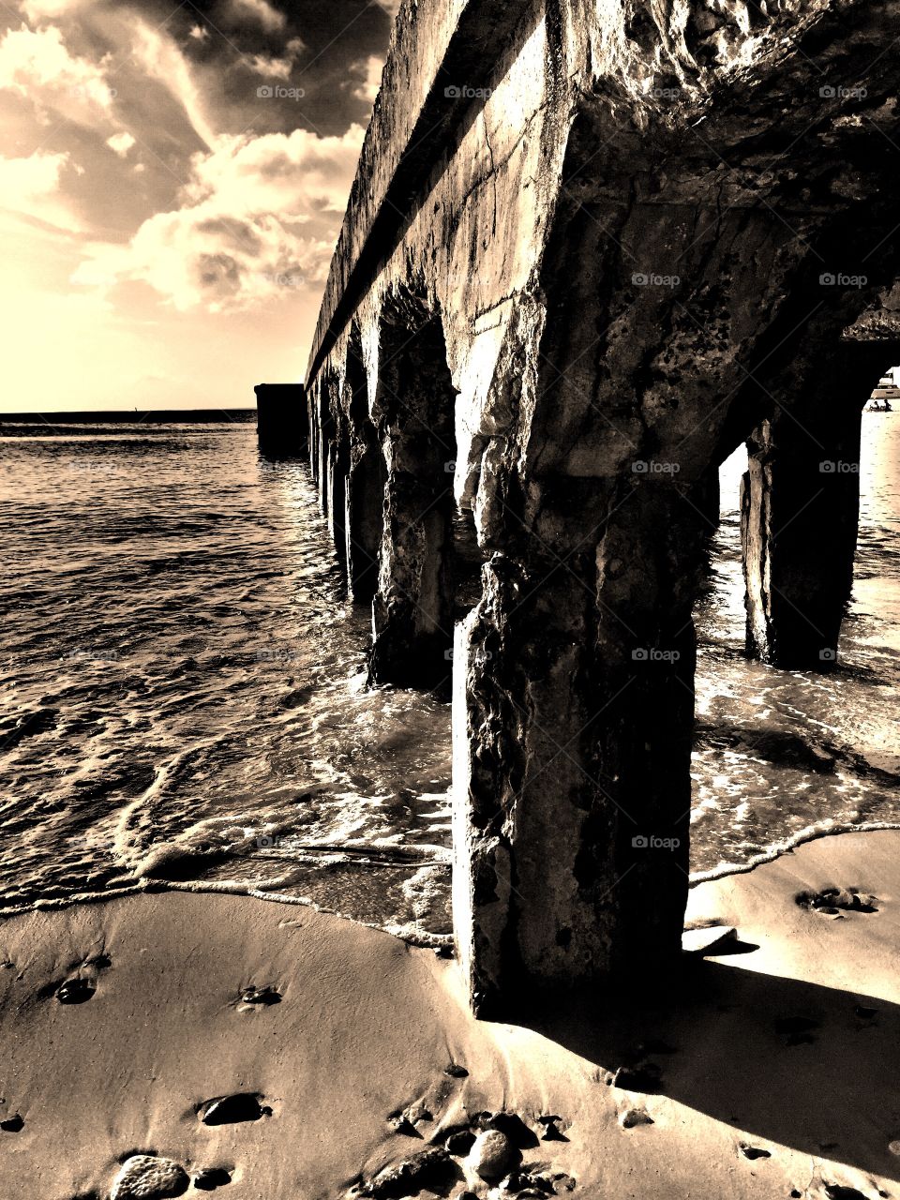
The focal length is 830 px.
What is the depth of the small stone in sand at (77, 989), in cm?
254.9
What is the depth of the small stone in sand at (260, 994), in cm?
249.9
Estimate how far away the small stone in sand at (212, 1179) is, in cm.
187.5
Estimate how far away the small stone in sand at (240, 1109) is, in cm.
207.2
